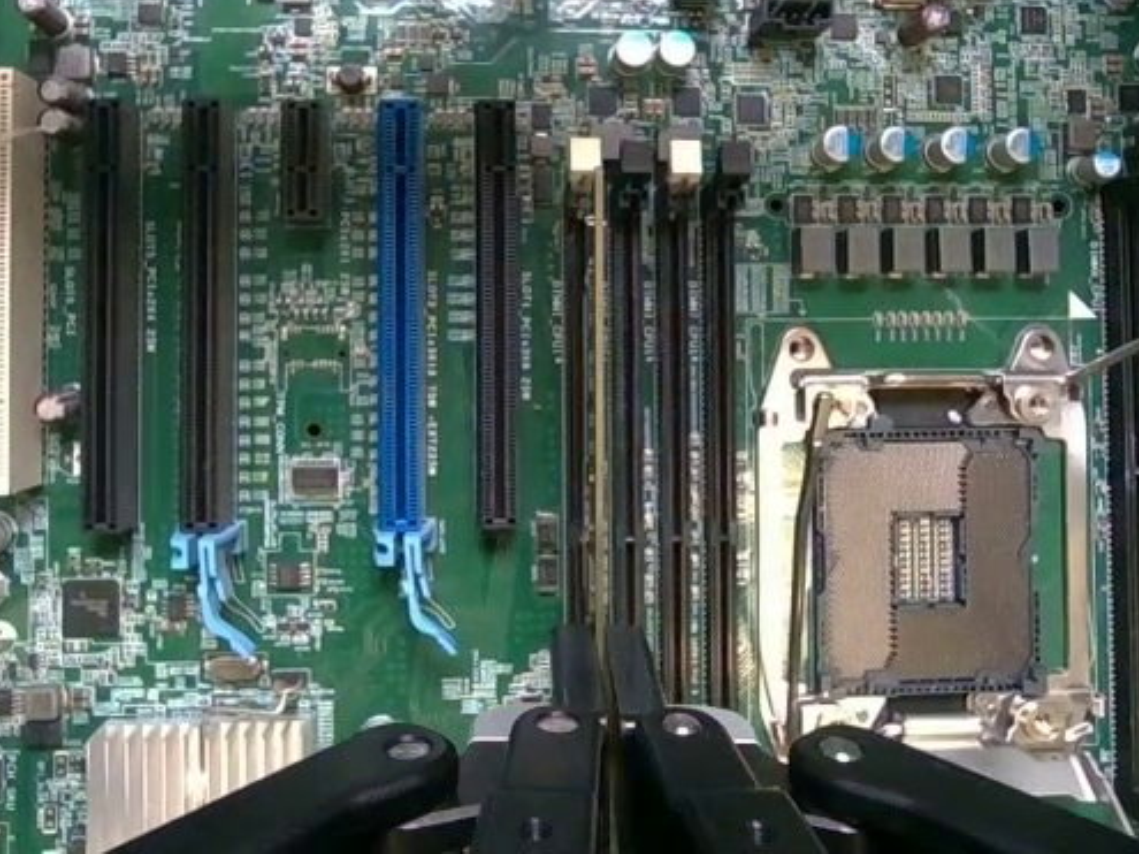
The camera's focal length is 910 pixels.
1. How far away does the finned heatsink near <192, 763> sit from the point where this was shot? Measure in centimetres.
18.8 cm
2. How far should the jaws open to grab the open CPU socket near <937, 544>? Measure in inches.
3.0 in
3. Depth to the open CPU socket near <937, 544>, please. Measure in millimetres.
202 mm
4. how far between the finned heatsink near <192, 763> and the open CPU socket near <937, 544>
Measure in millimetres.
168 mm
